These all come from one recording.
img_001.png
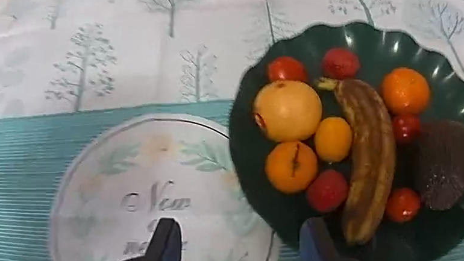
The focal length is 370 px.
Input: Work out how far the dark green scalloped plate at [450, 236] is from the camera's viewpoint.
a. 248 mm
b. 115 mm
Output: a.
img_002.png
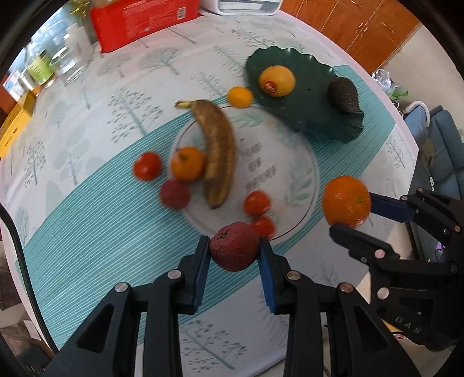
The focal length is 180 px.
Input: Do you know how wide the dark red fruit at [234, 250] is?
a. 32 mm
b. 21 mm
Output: a.
